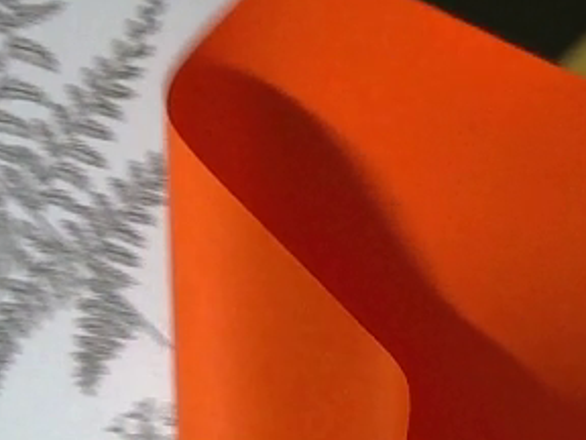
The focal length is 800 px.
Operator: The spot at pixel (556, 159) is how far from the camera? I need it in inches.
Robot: I'd estimate 4.1 in.
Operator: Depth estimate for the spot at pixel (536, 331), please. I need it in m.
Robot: Approximately 0.104 m.
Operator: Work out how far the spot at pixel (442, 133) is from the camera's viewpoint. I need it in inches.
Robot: About 4.4 in.
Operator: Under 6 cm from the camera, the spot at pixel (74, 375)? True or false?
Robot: false
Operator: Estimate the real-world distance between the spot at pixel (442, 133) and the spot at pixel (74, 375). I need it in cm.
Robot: Somewhere around 7.2 cm.
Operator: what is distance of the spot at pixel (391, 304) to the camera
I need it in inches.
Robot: Maybe 4.4 in.
